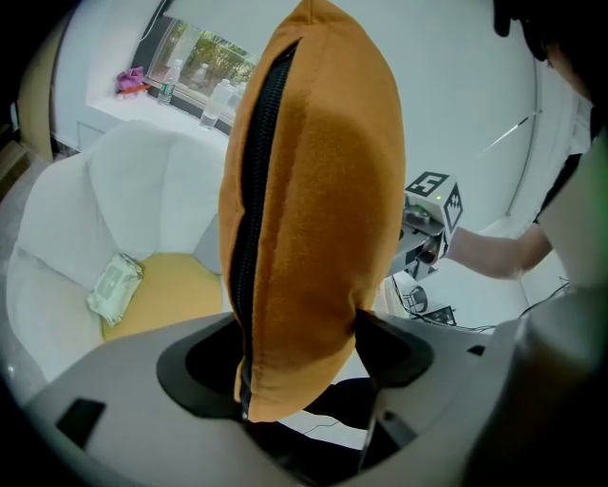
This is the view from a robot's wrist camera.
the cushion @ column 313, row 190 distance from viewpoint	0.054 metres
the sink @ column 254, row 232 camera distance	not in frame
